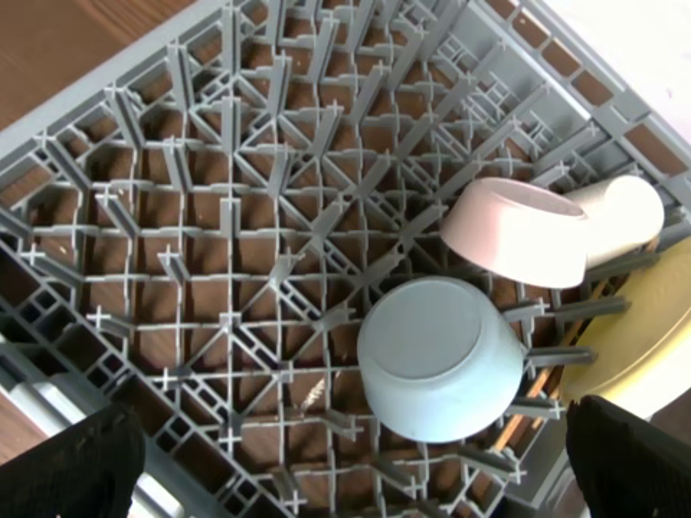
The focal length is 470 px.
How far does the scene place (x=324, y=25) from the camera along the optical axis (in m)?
0.42

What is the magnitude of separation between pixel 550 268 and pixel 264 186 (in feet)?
0.79

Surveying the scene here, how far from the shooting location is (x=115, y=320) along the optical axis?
34.8cm

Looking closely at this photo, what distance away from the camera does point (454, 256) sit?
1.392 ft

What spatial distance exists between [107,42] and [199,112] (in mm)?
108

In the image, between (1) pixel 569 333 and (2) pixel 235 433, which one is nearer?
(2) pixel 235 433

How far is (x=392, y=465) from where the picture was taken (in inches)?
14.57

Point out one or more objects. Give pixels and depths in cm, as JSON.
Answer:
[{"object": "pinkish-white bowl", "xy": [518, 232], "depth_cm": 33.2}, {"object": "light-blue bowl", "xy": [439, 361], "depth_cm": 29.7}, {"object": "cream cup", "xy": [619, 216], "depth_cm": 36.7}]

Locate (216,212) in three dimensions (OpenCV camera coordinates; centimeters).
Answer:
(-10.9, -3.9, 39.6)

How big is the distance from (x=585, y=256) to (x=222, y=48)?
0.35 meters

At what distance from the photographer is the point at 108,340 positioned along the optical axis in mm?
352

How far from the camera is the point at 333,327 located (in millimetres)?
392

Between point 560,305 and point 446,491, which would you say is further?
point 560,305

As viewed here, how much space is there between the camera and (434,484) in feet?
1.26

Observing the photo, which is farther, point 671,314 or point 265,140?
point 265,140

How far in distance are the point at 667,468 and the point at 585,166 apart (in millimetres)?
477

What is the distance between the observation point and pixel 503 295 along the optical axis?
1.427 feet

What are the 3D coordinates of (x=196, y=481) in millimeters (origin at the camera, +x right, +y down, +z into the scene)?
(-109, 163, 341)
